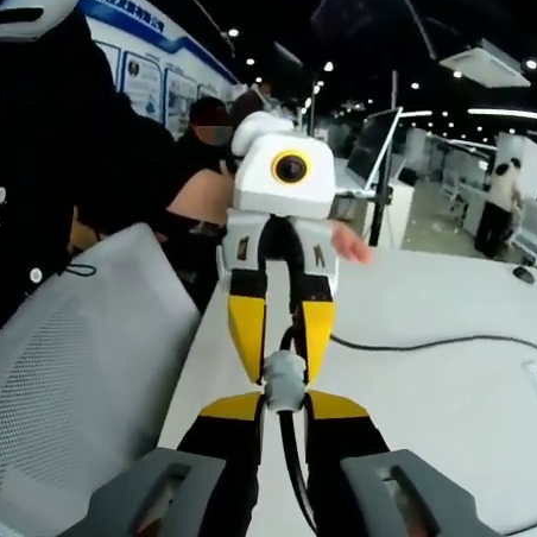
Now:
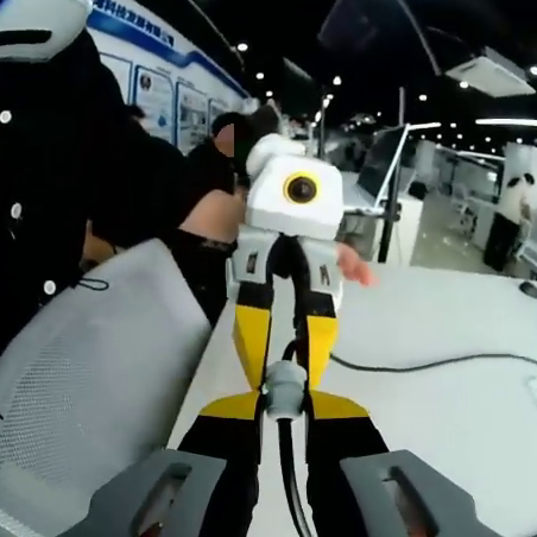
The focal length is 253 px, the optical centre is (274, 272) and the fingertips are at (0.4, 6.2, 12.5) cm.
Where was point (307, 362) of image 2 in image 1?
[305, 352]
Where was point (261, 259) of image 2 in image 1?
[253, 244]
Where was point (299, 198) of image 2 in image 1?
[289, 178]
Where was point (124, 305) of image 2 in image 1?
[111, 292]
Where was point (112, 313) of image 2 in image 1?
[100, 300]
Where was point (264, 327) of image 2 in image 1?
[259, 317]
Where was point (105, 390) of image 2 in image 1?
[95, 381]
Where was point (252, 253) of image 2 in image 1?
[243, 238]
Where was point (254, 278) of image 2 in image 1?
[246, 265]
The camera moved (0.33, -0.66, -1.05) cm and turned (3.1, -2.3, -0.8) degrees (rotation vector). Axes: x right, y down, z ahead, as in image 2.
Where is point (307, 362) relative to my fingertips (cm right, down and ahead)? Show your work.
In image 1: (305, 352)
Lens distortion: small
Without the rotation = (305, 352) rotated by (-3.1, 2.3, 0.8) degrees = (315, 368)
Parallax in x = 315 − 307 = 8 px, too small to triangulate
Estimated depth ≈ 14.5 cm
Right of the camera ≈ 2.0 cm
Down from the camera ≈ 5.5 cm
From the fingertips = (right, down, depth) − fingertips = (2.0, 5.5, 14.5) − (0.4, 6.2, 12.5) = (1.6, -0.7, 2.0) cm
If I closed now, would that point be between the fingertips? no
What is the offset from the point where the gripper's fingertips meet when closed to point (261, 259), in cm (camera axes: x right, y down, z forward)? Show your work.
In image 1: (253, 244)
Lens distortion: small
Without the rotation = (253, 244) rotated by (-3.1, 2.3, 0.8) degrees = (264, 258)
Parallax in x = 264 − 261 = 3 px, too small to triangulate
Estimated depth ≈ 18.4 cm
Right of the camera = (x − centre x) × depth / focal length = (261 − 274) × 18.4 / 253 = -0.9 cm
Down from the camera = (y − centre y) × depth / focal length = (259 − 272) × 18.4 / 253 = -0.9 cm
From the fingertips = (right, down, depth) − fingertips = (-0.9, -0.9, 18.4) − (0.4, 6.2, 12.5) = (-1.3, -7.1, 5.9) cm
If I closed now, would that point be between the fingertips? no
